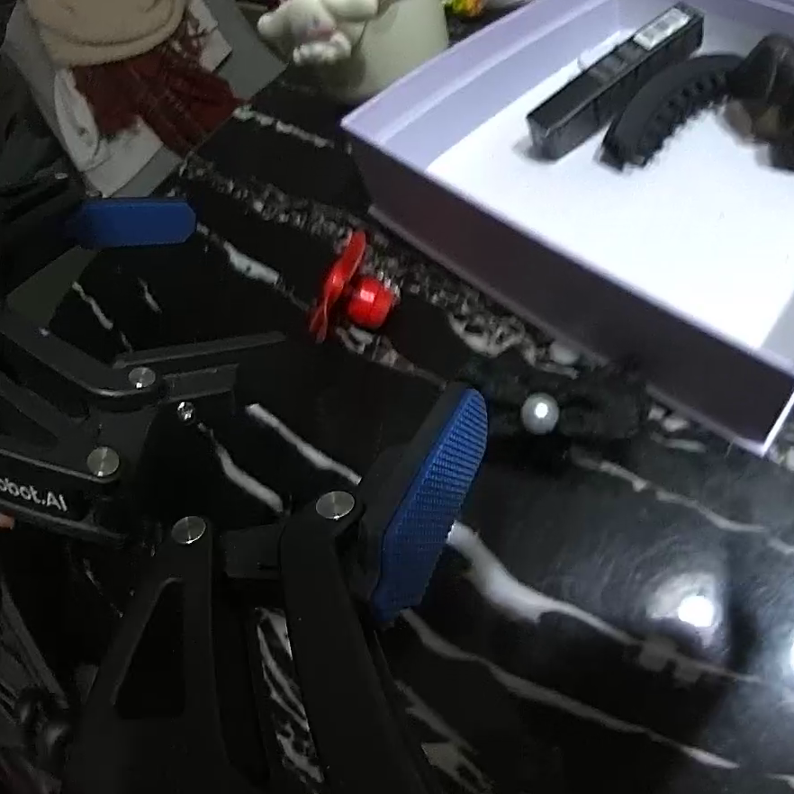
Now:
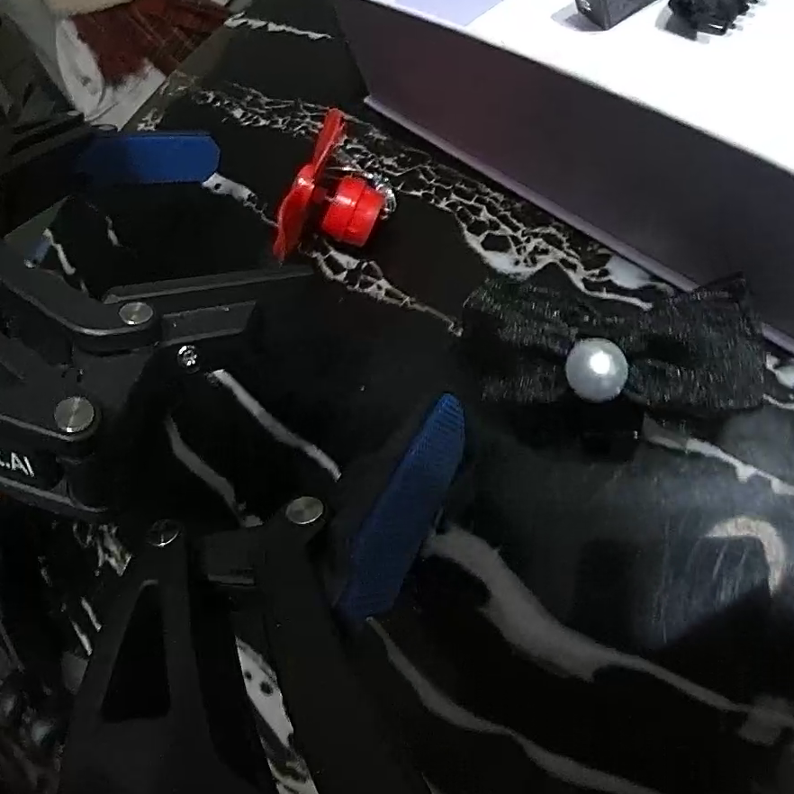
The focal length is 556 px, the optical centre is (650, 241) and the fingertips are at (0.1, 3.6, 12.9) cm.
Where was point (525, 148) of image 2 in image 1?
[490, 264]
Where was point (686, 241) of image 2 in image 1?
[600, 334]
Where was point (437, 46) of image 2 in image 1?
[421, 188]
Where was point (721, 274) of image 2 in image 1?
[622, 355]
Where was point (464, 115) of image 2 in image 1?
[449, 237]
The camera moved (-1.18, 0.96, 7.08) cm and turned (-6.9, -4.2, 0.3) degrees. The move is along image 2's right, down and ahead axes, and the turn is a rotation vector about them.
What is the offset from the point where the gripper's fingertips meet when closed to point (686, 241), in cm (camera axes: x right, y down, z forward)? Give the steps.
In image 1: (600, 334)
Lens distortion: small
Without the rotation = (600, 334) rotated by (6.9, 4.2, -0.3) degrees = (642, 266)
Shift in x = 642 − 686 = -44 px
Pixels from centre = 642 − 650 = -8 px
Depth = (focal length × move right − pixels from centre × move ahead) ÷ shift = (556 × (-1.18) − (-8) × 7.08) ÷ (-44) = (-656.08 − (-56.64)) ÷ (-44) = -599.44 ÷ (-44) = 13.6 cm
Right of the camera = (x − centre x) × depth ÷ focal length = (686 − 650) × 13.6 ÷ 556 = 0.9 cm
Down from the camera = (y − centre y) × depth ÷ focal length = (241 − 241) × 13.6 ÷ 556 = 0.0 cm
Offset = (right, down, depth) − fingertips = (0.9, 0.0, 13.6) − (0.1, 3.6, 12.9) = (0.8, -3.6, 0.7) cm
Would the fingertips close on that exact spot? no
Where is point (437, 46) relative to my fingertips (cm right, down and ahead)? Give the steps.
In image 1: (421, 188)
Lens distortion: too large to triangulate
Depth ≈ 13.6 cm
Right of the camera ≈ -5.8 cm
Down from the camera ≈ -5.3 cm
Offset = (right, down, depth) − fingertips = (-5.8, -5.3, 13.6) − (0.1, 3.6, 12.9) = (-5.9, -8.9, 0.7) cm
Would the fingertips close on that exact spot? no
